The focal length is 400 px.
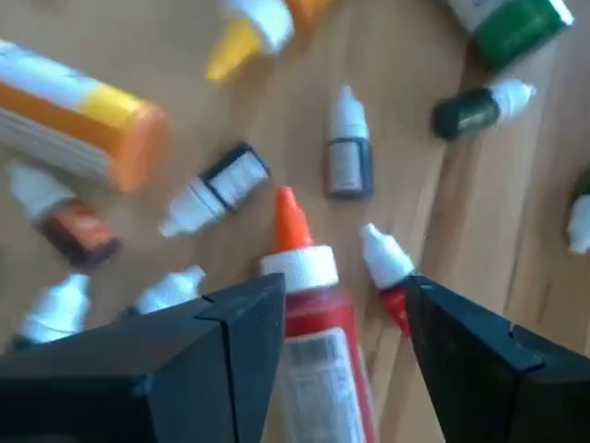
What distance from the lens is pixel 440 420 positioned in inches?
3.33

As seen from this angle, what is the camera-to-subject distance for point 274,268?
146 mm

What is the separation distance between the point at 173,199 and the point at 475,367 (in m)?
0.136

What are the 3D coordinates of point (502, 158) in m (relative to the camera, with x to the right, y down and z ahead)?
(0.099, -0.030, 0.187)

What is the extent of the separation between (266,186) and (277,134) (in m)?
0.024

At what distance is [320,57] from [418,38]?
0.163 feet

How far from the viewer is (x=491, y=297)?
0.178m

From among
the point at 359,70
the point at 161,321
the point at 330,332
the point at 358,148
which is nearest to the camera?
the point at 161,321

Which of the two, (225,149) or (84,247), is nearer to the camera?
(84,247)

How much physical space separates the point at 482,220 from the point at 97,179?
164 millimetres

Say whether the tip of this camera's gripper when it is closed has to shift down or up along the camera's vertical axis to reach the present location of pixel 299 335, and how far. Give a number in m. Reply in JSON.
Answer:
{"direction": "down", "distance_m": 0.020}

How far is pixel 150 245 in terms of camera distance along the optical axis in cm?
16.8

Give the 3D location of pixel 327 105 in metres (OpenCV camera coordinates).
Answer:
(0.015, -0.053, 0.182)

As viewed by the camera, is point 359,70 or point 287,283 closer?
point 287,283

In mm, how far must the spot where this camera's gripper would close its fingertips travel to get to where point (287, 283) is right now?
38

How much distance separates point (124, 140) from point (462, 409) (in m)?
0.128

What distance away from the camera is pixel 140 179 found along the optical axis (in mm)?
159

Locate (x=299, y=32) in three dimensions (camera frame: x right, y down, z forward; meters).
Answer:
(0.002, -0.082, 0.174)

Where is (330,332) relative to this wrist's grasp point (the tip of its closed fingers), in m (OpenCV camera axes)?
(-0.003, 0.019, 0.027)

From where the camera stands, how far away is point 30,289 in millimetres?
162

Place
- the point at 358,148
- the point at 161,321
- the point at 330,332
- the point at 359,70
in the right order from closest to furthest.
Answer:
the point at 161,321 → the point at 330,332 → the point at 358,148 → the point at 359,70

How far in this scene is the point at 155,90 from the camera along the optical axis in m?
0.176

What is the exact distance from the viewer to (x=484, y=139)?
7.35 inches

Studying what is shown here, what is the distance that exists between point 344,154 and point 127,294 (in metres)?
0.105

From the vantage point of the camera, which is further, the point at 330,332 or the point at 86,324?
the point at 86,324

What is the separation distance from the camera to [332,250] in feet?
0.572

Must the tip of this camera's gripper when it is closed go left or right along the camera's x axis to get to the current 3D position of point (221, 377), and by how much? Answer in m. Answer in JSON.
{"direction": "left", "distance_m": 0.026}
